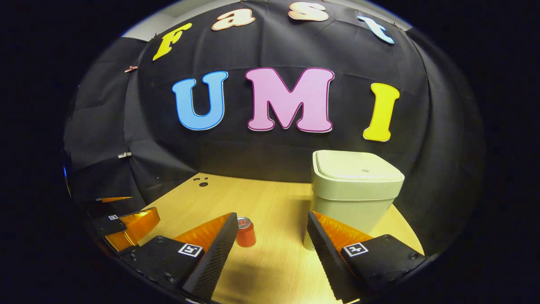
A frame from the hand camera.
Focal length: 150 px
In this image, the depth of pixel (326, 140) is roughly 58 cm.
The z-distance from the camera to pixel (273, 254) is 30 cm.
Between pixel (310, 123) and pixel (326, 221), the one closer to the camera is pixel (326, 221).
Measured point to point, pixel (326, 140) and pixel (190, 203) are 69 cm apart.
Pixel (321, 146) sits 59 cm from the camera.
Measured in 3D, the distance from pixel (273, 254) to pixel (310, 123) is 54 cm.
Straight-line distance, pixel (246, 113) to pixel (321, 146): 36 cm.
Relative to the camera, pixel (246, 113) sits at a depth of 58 cm.
